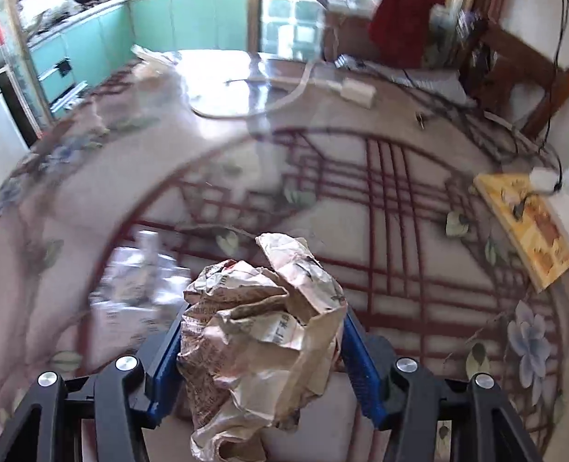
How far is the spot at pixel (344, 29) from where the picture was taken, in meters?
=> Estimated at 0.731 m.
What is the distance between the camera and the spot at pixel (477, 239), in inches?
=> Its depth is about 9.1 in.
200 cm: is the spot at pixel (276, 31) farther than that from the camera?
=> No
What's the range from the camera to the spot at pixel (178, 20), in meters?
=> About 1.828 m from the camera.
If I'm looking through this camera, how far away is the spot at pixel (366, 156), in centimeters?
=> 28.0 cm, roughly.
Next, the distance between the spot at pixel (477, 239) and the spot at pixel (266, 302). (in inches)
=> About 9.5 in.
